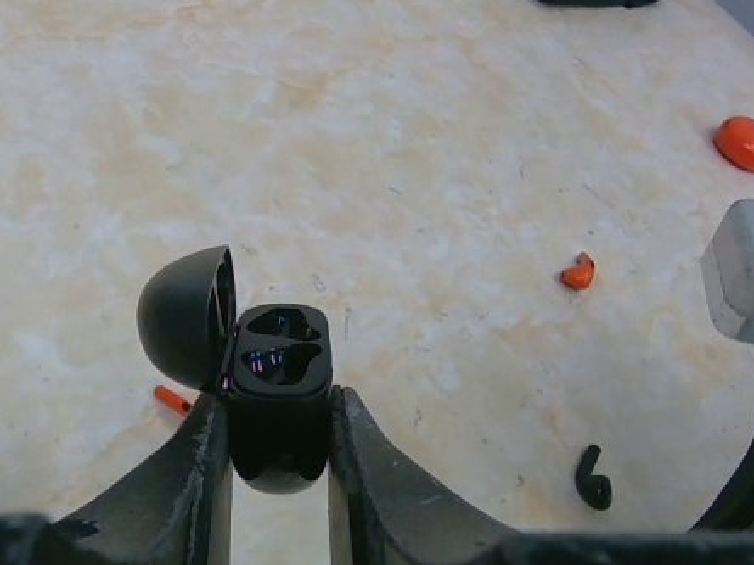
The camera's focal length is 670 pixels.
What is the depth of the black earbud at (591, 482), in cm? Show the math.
Physical size ≈ 2.7 cm
Endpoints: (583, 453), (600, 509)
Size in pixels = √((600 - 583)² + (509 - 453)²) = 59 px
Distance = focal length × physical size / size in pixels = 670 × 2.7 / 59 = 30.7 cm
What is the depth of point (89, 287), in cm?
29.4
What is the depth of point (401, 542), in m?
0.07
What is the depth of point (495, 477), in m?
0.30
